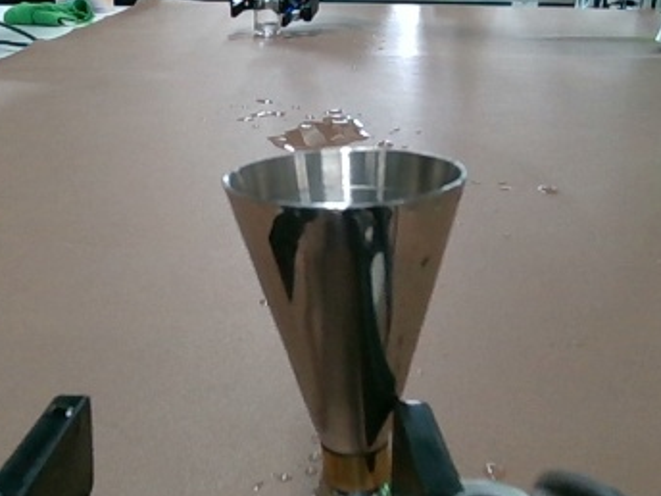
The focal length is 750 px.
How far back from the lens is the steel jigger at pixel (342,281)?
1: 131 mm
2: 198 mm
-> 1
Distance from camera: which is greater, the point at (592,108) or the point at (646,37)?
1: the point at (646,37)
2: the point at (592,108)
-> 1
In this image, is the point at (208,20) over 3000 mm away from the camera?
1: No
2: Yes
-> 1
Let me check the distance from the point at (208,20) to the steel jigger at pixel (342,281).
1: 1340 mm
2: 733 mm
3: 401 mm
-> 1
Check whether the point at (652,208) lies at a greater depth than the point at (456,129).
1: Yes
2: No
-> 2
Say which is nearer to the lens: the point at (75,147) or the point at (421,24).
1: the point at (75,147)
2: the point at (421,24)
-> 1
